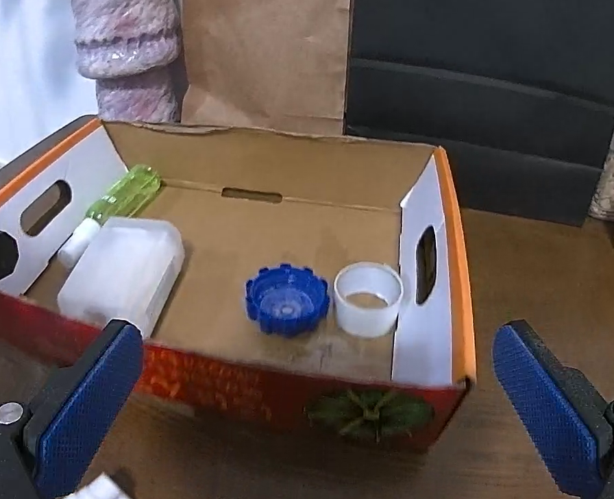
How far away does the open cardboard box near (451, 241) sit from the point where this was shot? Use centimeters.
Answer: roughly 23.2cm
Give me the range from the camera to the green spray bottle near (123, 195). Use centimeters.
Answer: roughly 33.4cm
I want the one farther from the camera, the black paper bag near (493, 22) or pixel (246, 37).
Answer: pixel (246, 37)
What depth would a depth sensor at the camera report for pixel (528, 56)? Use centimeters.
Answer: roughly 28.4cm
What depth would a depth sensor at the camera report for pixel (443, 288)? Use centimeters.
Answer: roughly 21.8cm
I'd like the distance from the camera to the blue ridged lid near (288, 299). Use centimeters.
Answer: roughly 26.3cm
